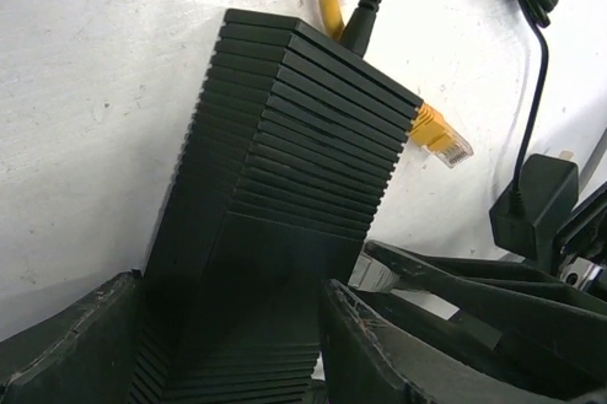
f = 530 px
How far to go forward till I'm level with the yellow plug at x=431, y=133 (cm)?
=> 7.9
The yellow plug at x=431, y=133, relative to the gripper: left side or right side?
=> right
